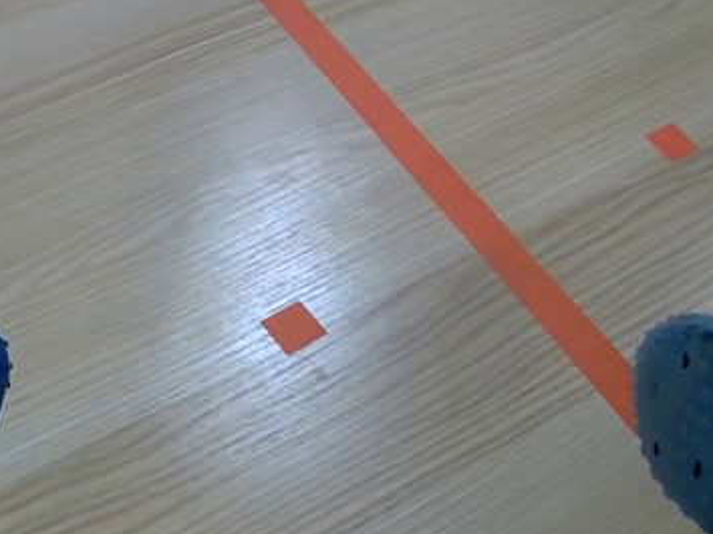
> Quick one: depth of the point at (x=663, y=359)?
107mm or so.
> For this image, is the camera closer to the point at (x=343, y=156) or not, when compared with the point at (x=601, y=426)? Reply YES or NO.
NO
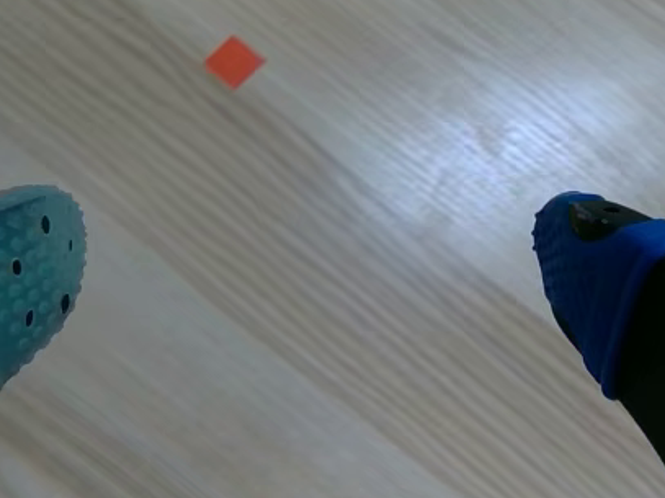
> Quick one: depth of the point at (x=138, y=88)?
279mm or so.
> For this image, is the camera closer to the point at (x=585, y=146) or not, when compared with the point at (x=133, y=420)? Reply YES or NO.
NO
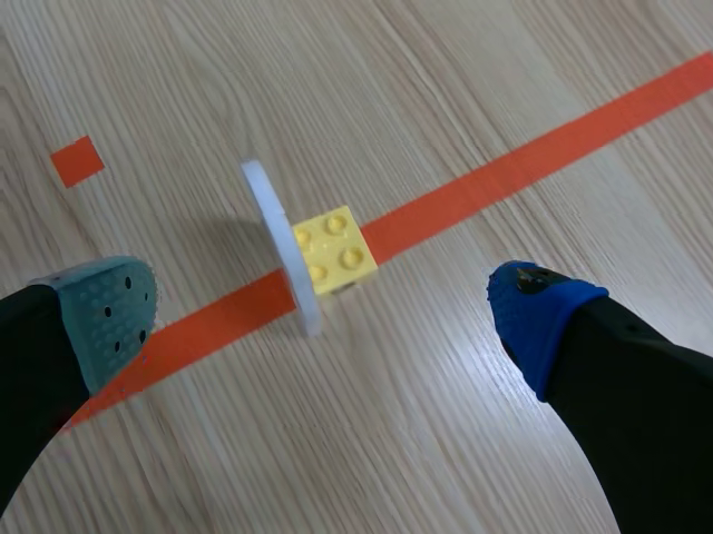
> Quick one: depth of the yellow brick seen at (x=333, y=249)?
189mm or so.
> For this image, is the camera closer to the point at (x=138, y=483) or not, when compared with the point at (x=48, y=105)? Reply YES or NO.
YES
